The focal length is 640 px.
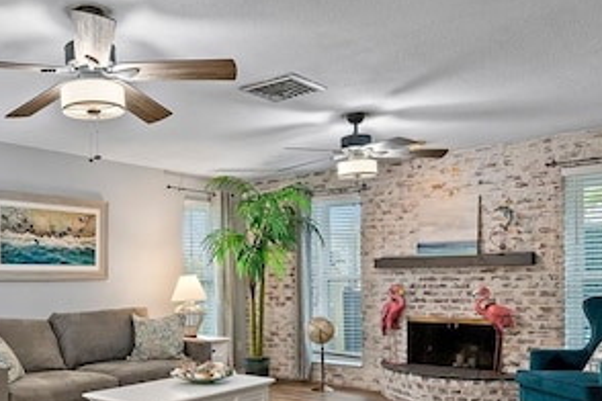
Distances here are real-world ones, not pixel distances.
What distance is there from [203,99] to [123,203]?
2.50m

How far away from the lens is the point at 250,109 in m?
4.55

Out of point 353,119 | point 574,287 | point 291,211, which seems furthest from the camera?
point 291,211

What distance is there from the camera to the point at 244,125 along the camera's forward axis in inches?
198

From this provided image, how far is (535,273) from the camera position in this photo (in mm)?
5977

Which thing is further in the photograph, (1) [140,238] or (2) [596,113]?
(1) [140,238]

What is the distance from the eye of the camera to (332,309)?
7.15 m

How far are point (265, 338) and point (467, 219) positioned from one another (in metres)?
2.70

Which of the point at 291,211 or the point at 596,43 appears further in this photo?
the point at 291,211

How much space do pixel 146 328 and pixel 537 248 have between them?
3.51 m

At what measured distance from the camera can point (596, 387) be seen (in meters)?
4.45

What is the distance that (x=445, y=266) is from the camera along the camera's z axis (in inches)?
251

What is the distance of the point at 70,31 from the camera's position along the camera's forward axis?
2934mm

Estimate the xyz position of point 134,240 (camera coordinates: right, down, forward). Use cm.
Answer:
(-174, 41, 642)

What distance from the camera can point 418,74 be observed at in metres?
3.97

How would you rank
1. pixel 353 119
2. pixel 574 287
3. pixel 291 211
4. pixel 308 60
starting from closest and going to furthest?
pixel 308 60, pixel 353 119, pixel 574 287, pixel 291 211

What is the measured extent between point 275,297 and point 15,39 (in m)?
5.04

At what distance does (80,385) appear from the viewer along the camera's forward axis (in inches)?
165

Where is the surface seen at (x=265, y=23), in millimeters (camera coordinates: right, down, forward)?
(-184, -800, 3043)

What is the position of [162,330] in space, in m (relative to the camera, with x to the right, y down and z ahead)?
(-1.24, 1.16, 5.48)

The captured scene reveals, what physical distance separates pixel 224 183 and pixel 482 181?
2638 mm

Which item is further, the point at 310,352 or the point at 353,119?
the point at 310,352

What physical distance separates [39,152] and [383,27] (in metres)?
3.59
